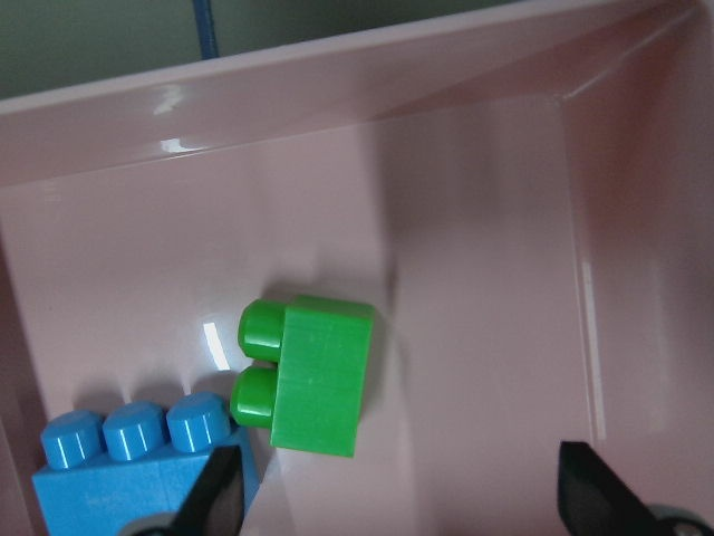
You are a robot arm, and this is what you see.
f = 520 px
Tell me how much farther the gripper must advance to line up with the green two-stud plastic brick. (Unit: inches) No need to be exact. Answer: 2 in
